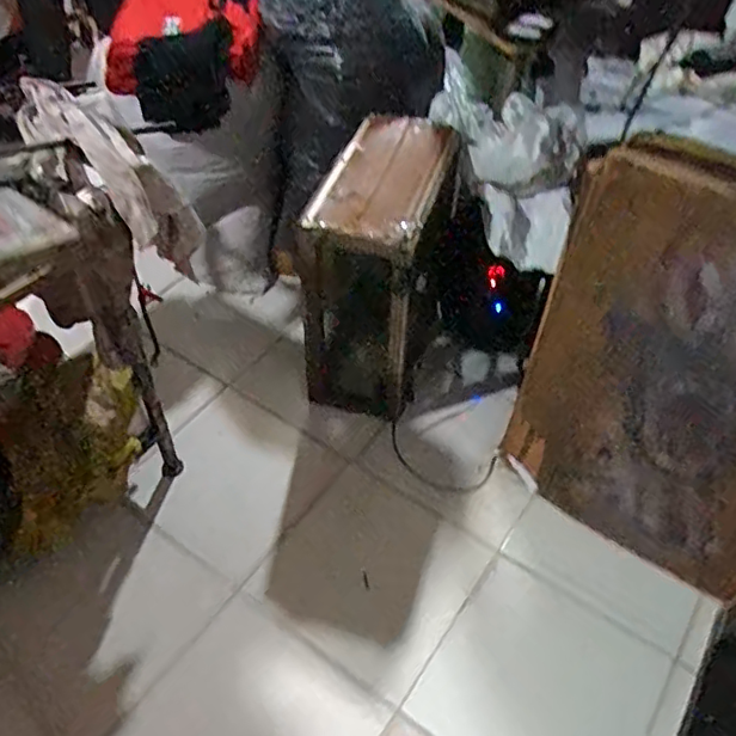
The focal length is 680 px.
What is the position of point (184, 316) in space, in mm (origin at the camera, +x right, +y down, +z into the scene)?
(-519, -147, 1931)

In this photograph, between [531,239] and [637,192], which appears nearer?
[637,192]

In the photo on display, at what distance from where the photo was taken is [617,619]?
4.744 ft

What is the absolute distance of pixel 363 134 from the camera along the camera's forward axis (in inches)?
62.75

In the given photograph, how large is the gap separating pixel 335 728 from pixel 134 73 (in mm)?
1599

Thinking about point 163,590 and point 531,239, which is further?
point 531,239

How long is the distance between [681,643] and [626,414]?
479 millimetres

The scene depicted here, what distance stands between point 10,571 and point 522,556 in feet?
3.480

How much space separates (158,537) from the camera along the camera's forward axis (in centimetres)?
155.0

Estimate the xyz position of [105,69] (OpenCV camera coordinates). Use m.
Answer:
(-0.670, -0.761, 1.743)

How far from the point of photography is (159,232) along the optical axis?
116.3 cm

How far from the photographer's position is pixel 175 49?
1732 millimetres

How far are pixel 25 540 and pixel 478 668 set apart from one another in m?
0.932

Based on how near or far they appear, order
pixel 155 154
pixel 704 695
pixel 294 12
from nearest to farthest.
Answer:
pixel 704 695 → pixel 294 12 → pixel 155 154

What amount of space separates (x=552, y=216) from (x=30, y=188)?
1.150 m

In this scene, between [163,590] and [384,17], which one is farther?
[384,17]

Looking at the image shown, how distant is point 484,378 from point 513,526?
491 millimetres

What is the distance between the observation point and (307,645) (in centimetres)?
139.7

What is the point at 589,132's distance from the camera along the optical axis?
135.3 centimetres

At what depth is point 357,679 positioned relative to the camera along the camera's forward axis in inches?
52.95

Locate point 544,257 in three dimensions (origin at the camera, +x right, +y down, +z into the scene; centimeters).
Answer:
(43.3, -27.2, 167.7)

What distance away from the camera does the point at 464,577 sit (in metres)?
1.480

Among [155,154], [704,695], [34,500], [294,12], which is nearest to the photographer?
[704,695]
